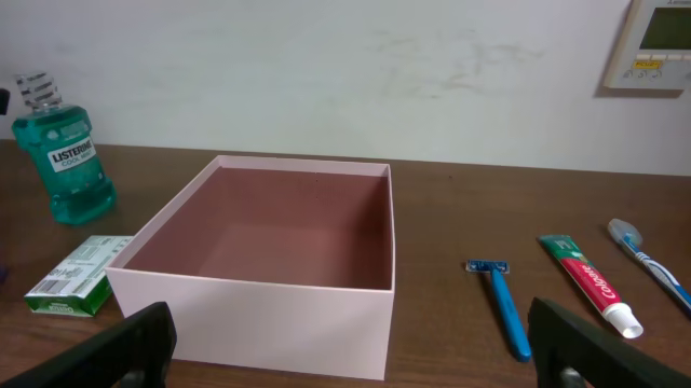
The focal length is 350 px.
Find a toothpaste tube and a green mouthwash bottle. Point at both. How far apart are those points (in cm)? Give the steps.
Toothpaste tube: pixel (588, 282), depth ≈ 33.1 cm
Green mouthwash bottle: pixel (62, 162), depth ≈ 40.2 cm
Offset across the image ≈ 57.3 cm
Depth offset = 40.2 - 33.1 = 7.1 cm
Total distance = √(offset across the image² + depth offset²) = √(57.3² + 7.1²) = 57.7 cm
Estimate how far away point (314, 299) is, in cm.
21.9
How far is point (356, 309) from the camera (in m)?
0.221
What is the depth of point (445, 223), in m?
0.450
